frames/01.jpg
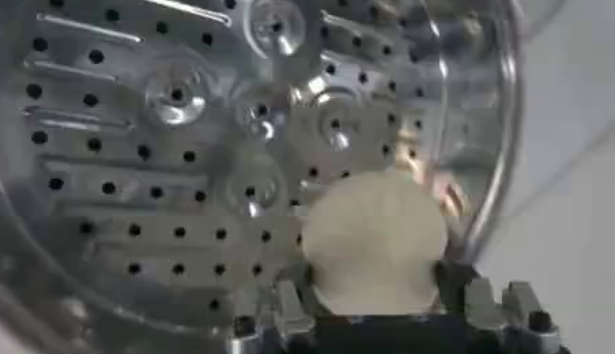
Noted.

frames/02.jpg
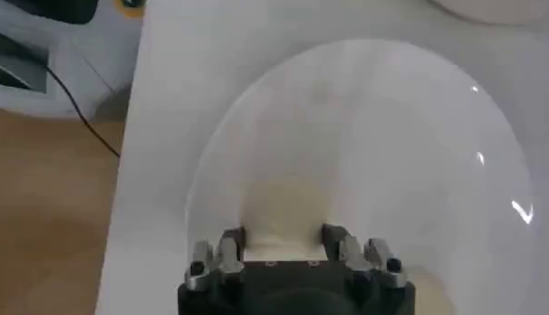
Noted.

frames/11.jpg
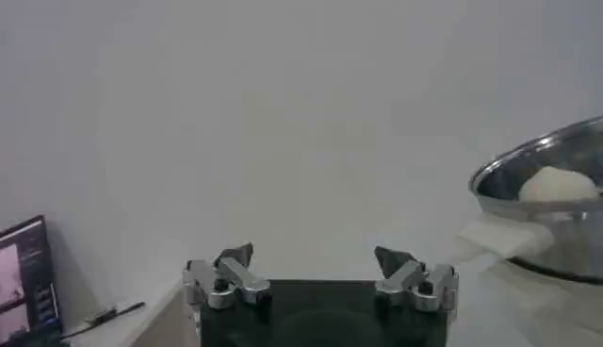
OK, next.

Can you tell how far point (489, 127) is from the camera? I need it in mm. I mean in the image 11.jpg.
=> 604
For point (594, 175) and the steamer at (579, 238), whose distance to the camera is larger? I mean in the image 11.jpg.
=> point (594, 175)
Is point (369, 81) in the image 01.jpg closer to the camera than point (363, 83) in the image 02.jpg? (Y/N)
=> N
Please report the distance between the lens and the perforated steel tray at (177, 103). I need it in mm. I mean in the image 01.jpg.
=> 260
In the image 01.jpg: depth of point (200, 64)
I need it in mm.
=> 261
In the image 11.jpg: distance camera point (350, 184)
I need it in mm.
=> 624
